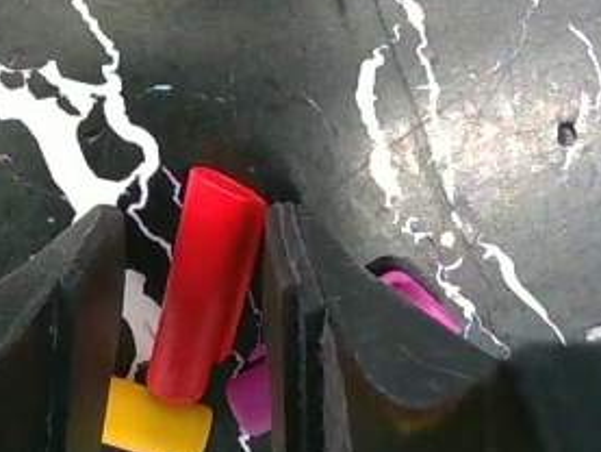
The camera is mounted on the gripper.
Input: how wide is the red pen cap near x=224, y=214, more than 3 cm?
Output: No
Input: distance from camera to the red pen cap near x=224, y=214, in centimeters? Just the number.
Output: 14.1
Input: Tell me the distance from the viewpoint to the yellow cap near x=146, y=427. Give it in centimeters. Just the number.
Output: 15.2
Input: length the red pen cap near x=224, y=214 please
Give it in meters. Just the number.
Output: 0.041
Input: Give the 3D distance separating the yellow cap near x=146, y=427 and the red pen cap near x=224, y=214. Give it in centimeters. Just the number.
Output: 4.3
